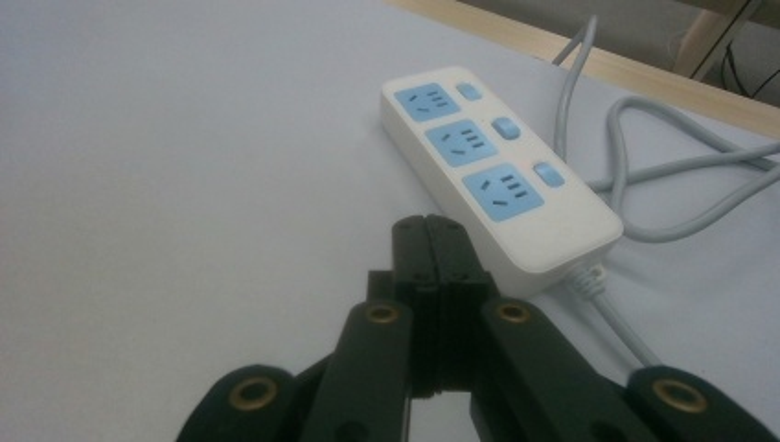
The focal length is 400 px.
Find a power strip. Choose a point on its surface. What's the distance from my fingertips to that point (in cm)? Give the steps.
Where the fingertips would meet: at (421, 244), depth: about 11.2 cm
Power strip: at (543, 225), depth: about 20.4 cm
Forward = object depth - fingertip depth = 20.4 - 11.2 = 9.2 cm
Right of the fingertips: about 7.0 cm
Down from the fingertips: about -0.4 cm
Distance = sqrt(forward^2 + right^2 + down^2) = sqrt(9.2^2 + 7.0^2 + (-0.4)^2) = 11.6 cm
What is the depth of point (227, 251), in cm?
22.0
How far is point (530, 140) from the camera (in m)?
0.245
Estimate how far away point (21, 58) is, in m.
0.315
